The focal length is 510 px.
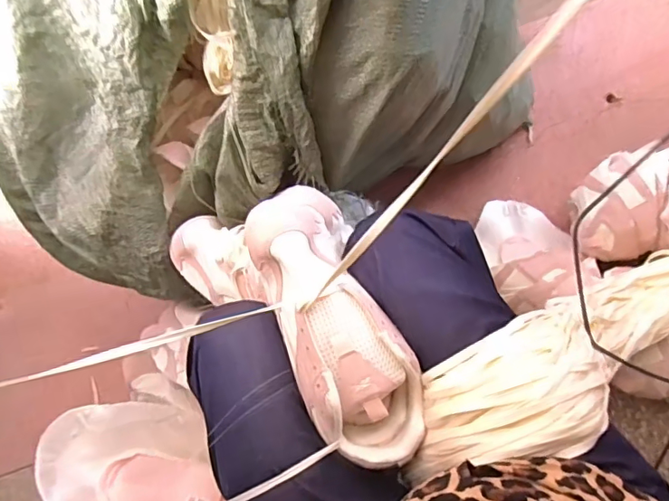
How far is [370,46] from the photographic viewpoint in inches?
20.90

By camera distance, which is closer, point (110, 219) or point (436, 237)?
point (436, 237)

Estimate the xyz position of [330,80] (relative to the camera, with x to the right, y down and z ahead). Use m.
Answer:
(-0.003, -0.187, 0.566)

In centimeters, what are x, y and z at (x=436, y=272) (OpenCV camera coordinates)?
(9.5, 2.1, 46.9)

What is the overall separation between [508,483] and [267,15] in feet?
1.606

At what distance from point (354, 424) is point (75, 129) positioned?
56.4cm

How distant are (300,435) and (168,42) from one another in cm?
49.3

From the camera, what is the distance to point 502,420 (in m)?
0.405

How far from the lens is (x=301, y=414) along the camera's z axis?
0.455 m

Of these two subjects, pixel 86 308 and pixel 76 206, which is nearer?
pixel 76 206

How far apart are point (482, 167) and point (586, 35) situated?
0.378m

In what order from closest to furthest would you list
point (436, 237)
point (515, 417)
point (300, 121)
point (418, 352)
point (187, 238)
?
point (515, 417) → point (418, 352) → point (436, 237) → point (300, 121) → point (187, 238)

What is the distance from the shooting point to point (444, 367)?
440 millimetres

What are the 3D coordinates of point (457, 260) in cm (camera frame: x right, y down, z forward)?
(12.2, 1.0, 49.8)

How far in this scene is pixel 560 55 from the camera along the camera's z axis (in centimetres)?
101.5

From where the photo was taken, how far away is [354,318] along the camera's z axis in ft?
1.474

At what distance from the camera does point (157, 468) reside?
1.954 ft

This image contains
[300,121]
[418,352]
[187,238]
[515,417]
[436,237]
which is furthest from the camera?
[187,238]

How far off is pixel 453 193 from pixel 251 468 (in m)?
0.669

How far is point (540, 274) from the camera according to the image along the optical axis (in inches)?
31.10

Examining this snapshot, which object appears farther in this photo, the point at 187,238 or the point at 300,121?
the point at 187,238

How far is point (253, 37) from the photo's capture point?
1.746 feet

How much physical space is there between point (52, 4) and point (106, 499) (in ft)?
2.019
